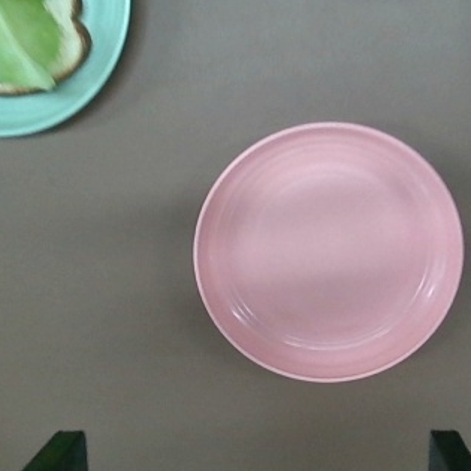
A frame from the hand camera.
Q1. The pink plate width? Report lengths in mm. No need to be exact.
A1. 199

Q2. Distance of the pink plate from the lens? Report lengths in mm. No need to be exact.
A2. 447

